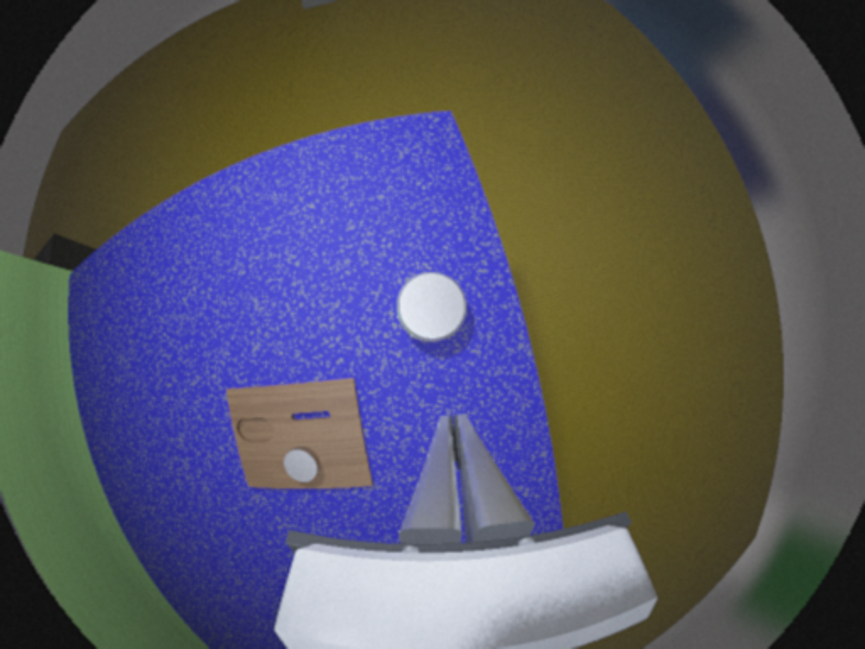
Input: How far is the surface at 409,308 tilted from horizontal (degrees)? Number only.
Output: 2
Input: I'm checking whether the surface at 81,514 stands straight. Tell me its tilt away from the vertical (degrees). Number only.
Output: 0
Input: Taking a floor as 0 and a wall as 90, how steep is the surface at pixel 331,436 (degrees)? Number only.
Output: 0
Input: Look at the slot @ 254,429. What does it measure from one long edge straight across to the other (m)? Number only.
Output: 0.03
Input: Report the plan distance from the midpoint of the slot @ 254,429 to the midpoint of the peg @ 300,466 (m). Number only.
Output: 0.08
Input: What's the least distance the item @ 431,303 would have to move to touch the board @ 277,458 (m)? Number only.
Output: 0.09
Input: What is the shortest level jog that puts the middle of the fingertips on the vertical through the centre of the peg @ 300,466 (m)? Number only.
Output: 0.20
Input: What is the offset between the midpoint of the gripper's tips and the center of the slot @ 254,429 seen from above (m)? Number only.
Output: 0.25
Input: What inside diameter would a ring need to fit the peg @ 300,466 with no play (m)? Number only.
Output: 0.05
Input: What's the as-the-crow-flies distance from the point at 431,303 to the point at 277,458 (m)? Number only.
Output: 0.30
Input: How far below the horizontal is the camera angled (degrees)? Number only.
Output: 83
